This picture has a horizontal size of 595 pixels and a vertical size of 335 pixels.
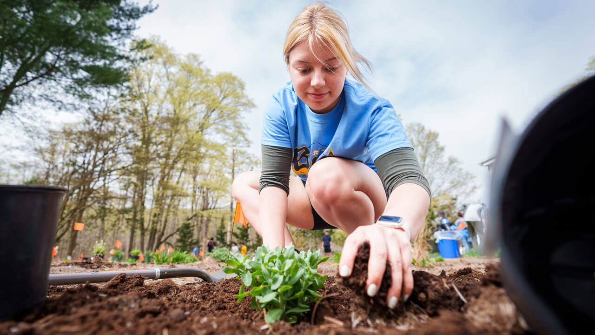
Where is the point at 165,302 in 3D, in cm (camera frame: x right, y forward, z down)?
(-55, 118, 56)

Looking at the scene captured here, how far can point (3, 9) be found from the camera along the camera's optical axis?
6.33 meters

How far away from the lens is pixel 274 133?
7.07 feet

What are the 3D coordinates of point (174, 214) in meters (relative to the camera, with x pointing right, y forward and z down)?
(-6.99, 16.12, 2.66)

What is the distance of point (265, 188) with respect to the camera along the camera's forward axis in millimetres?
1953

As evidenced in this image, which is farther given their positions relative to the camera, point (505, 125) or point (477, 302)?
point (477, 302)

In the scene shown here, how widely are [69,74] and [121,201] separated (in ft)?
22.9

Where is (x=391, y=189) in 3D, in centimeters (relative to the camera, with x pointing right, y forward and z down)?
(48, 145, 11)

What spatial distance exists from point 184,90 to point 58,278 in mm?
15294

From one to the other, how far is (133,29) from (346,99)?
424 inches

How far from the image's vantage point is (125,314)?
0.79 m

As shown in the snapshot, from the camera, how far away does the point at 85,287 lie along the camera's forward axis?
3.40 ft

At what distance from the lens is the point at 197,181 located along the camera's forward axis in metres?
15.3

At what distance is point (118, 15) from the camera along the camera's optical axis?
955cm

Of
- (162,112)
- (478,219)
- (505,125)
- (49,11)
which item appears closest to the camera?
(505,125)

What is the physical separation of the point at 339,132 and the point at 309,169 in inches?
13.9

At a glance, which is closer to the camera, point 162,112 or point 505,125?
point 505,125

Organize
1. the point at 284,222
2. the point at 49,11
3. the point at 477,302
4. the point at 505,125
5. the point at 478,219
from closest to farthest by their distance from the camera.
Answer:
1. the point at 505,125
2. the point at 477,302
3. the point at 284,222
4. the point at 49,11
5. the point at 478,219

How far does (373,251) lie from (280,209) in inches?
40.5

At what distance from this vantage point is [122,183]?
42.1ft

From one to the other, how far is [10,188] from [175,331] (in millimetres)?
562

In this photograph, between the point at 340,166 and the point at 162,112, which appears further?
the point at 162,112

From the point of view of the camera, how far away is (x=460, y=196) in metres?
20.2
